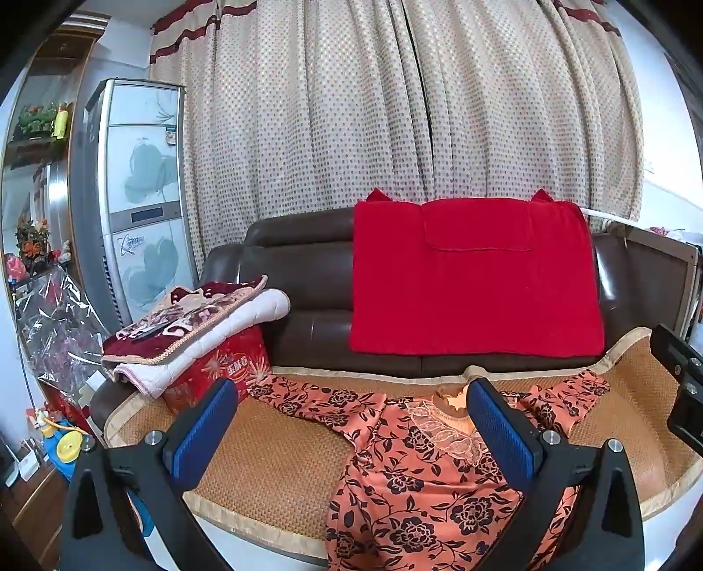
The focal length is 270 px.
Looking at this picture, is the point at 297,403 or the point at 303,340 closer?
the point at 297,403

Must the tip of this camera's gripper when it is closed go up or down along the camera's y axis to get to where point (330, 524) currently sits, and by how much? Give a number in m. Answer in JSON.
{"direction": "down", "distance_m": 0.342}

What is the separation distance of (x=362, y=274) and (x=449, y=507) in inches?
27.97

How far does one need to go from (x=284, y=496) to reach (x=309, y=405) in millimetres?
263

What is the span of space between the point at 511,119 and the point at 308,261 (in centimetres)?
109.4

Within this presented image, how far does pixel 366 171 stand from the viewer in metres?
1.068

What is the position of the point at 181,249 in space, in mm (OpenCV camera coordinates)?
(-879, -266, 1184)

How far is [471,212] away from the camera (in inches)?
32.61

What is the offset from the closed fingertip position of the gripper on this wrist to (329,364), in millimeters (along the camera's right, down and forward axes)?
(-70, 169, 720)

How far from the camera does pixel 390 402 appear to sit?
62.3cm

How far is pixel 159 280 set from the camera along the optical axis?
106.7 cm

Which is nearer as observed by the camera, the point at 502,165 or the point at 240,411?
the point at 240,411

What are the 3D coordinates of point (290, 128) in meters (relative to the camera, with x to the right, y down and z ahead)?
(-0.279, -0.782, 1.024)

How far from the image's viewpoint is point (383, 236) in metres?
0.891

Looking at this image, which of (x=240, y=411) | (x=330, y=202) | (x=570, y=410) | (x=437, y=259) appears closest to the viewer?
(x=570, y=410)

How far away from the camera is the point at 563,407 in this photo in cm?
42.5

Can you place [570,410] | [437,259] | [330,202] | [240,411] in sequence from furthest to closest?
[330,202], [437,259], [240,411], [570,410]

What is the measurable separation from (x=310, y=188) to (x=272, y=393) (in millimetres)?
858

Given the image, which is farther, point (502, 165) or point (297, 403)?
point (502, 165)

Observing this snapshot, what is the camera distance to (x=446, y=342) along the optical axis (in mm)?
782

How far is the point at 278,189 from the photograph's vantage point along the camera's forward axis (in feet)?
3.745

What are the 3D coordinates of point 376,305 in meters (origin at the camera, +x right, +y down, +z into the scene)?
(0.079, 0.017, 0.850)

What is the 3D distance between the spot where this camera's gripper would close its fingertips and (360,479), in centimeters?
40.4

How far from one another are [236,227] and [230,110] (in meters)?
0.627

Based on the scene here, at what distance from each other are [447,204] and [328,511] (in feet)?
3.097

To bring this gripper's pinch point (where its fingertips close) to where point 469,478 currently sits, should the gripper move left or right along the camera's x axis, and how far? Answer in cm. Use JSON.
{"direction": "right", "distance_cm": 21.5}

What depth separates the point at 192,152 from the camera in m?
1.100
